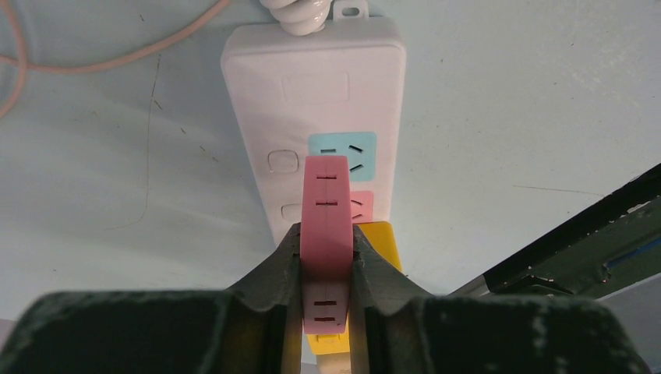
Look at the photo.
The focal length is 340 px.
in the picture how much farther away pixel (77,209) is than pixel (312,158)
[a] 2in
[b] 8in
[c] 4in
-> [c] 4in
in the picture how much farther away pixel (78,121) is than pixel (242,130)
[a] 3in
[b] 1in
[c] 2in
[d] 4in
-> [b] 1in
in the picture how much farther away pixel (561,121) is than pixel (287,273)
[a] 4in
[b] 2in
[c] 1in
-> [a] 4in
i need the depth for pixel (73,125)
[a] 13in
[b] 8in
-> [b] 8in
